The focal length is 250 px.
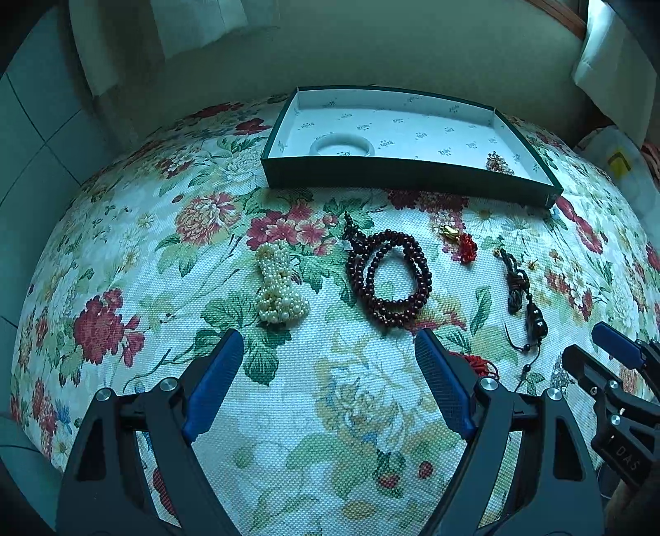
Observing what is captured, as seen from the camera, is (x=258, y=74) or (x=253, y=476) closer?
(x=253, y=476)

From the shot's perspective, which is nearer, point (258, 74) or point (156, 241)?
point (156, 241)

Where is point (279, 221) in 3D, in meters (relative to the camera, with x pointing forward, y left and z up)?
(0.210, 0.042, 0.038)

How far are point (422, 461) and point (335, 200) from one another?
0.213m

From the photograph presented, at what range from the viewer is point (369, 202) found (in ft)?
0.717

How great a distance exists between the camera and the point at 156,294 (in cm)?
17.6

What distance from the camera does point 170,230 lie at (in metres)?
0.213

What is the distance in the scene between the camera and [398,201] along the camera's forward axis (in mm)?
219

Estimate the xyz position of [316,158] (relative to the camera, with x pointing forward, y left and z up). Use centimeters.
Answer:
(19.9, 1.1, 9.1)

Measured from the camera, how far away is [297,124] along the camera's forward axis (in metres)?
0.303

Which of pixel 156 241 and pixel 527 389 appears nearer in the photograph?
pixel 527 389

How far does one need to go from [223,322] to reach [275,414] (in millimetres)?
72

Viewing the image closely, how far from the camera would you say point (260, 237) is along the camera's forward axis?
202mm

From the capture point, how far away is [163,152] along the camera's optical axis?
0.309 metres

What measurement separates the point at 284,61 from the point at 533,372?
63.7 centimetres

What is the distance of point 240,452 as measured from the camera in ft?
0.382

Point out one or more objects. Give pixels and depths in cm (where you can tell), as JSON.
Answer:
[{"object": "floral woven cloth", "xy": [363, 417], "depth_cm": 12.9}, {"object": "pale stone bangle", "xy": [342, 145]}, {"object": "shallow dark-green cardboard tray", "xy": [408, 175], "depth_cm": 21.0}]

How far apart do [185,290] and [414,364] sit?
175 millimetres
